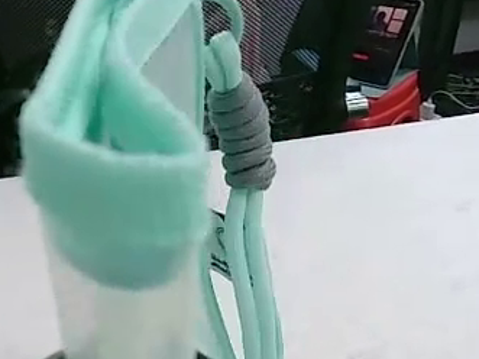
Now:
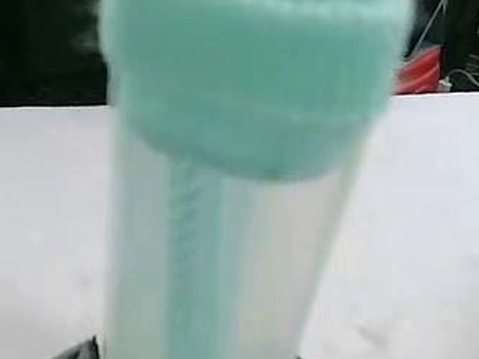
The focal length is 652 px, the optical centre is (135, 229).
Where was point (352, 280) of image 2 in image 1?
[340, 312]
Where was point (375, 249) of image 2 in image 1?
[360, 281]
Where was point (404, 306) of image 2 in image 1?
[392, 333]
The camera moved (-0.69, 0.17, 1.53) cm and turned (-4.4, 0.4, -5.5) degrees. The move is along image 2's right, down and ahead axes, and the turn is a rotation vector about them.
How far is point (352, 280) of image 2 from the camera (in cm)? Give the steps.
In image 1: (340, 312)
Lens distortion: small
Corrected for the turn = (340, 312) rotated by (4.4, -0.4, 5.5) degrees = (327, 280)
Disparity in x = 327 - 352 = -25 px
Pixels from centre = 327 - 135 = 192 px
Depth = (focal length * move right - pixels from centre * move ahead) / disparity = (652 * (-0.69) - 192 * 1.53) / (-25) = (-449.88 - 293.76) / (-25) = -743.64 / (-25) = 29.7 cm
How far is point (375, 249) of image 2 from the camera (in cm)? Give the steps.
In image 1: (360, 281)
Lens distortion: small
Corrected for the turn = (360, 281) rotated by (4.4, -0.4, 5.5) degrees = (350, 252)
Disparity in x = 350 - 375 = -25 px
Pixels from centre = 350 - 135 = 215 px
Depth = (focal length * move right - pixels from centre * move ahead) / disparity = (652 * (-0.69) - 215 * 1.53) / (-25) = (-449.88 - 328.95) / (-25) = -778.83 / (-25) = 31.2 cm
